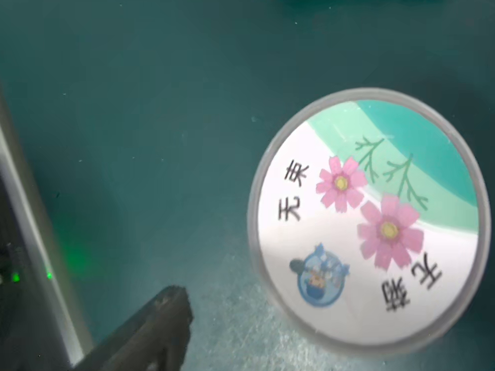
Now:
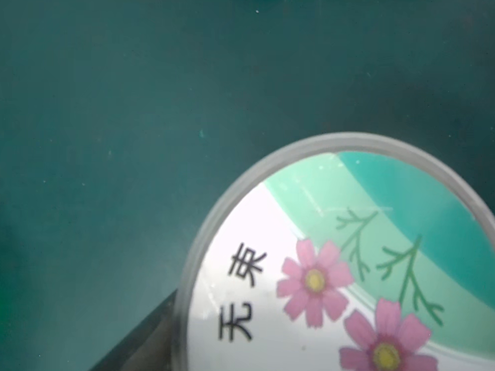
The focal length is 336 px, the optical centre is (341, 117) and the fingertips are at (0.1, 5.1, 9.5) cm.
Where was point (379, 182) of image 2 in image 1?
[384, 119]
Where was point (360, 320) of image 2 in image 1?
[371, 207]
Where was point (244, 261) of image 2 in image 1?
[294, 171]
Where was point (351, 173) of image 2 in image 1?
[365, 113]
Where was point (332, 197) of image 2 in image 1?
[353, 129]
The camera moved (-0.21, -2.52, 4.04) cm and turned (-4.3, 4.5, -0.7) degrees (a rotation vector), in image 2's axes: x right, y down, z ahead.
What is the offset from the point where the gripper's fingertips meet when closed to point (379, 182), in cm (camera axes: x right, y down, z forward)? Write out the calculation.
Match in image 1: (384, 119)
Lens distortion: small
Corrected for the turn = (384, 119) rotated by (4.3, -4.5, 0.7) degrees = (358, 94)
Disparity in y = 94 - 182 = -88 px
Pixels from centre = 94 - 117 = -23 px
Depth = (focal length * move down - pixels from centre * move ahead) / disparity = (336 * (-2.52) - (-23) * 4.04) / (-88) = (-846.72 - (-92.92)) / (-88) = -753.8 / (-88) = 8.6 cm
Right of the camera: about 1.0 cm
Down from the camera: about 1.5 cm
From the fingertips = (right, down, depth) - fingertips = (1.0, 1.5, 8.6) - (0.1, 5.1, 9.5) = (0.9, -3.6, -0.9) cm
Would closing now pinch that exact spot? no
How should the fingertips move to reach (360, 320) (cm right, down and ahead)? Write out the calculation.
Match in image 1: (371, 207)
Lens distortion: small
Corrected for the turn = (371, 207) rotated by (4.3, -4.5, 0.7) degrees = (343, 180)
Disparity in y = 180 - 320 = -140 px
Pixels from centre = 180 - 117 = 63 px
Depth = (focal length * move down - pixels from centre * move ahead) / disparity = (336 * (-2.52) - 63 * 4.04) / (-140) = (-846.72 - 254.52) / (-140) = -1101.24 / (-140) = 7.9 cm
Right of the camera: about 0.4 cm
Down from the camera: about 4.4 cm
From the fingertips = (right, down, depth) - fingertips = (0.4, 4.4, 7.9) - (0.1, 5.1, 9.5) = (0.3, -0.7, -1.6) cm
Would closing now pinch that exact spot? maybe
